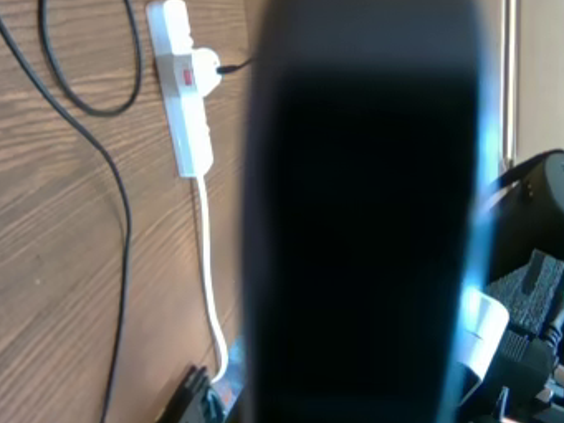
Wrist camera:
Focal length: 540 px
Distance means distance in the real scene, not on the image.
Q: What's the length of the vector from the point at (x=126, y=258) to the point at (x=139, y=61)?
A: 8 inches
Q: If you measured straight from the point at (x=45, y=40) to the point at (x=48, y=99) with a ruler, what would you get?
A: 2 inches
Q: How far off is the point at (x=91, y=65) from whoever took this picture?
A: 19 inches
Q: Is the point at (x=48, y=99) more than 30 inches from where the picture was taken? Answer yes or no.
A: no
